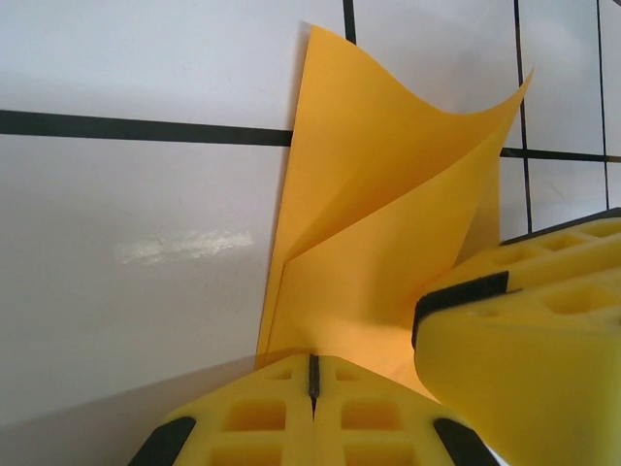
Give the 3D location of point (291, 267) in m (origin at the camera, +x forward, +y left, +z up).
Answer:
(0.094, 0.004, -0.008)

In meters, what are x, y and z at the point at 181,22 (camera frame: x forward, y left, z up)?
(0.080, 0.027, 0.045)

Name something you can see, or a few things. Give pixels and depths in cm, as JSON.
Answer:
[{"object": "folded paper", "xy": [388, 223], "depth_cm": 10.2}]

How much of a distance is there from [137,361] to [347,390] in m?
0.041

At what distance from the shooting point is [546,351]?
6.1cm

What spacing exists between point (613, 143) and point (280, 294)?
0.821 feet

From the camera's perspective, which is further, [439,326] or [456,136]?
[456,136]

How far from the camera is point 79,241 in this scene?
2.71 inches

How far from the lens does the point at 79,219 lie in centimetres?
6.9

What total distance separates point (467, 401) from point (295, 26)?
0.311 ft

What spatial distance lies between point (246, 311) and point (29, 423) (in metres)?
0.043

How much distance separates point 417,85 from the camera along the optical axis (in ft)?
0.410

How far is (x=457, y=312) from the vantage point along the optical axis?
7.8cm

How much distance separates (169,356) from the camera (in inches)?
3.07

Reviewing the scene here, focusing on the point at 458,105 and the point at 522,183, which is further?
the point at 522,183

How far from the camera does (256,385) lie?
7.5cm

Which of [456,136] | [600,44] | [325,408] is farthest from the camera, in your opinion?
[600,44]

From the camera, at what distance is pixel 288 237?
95mm
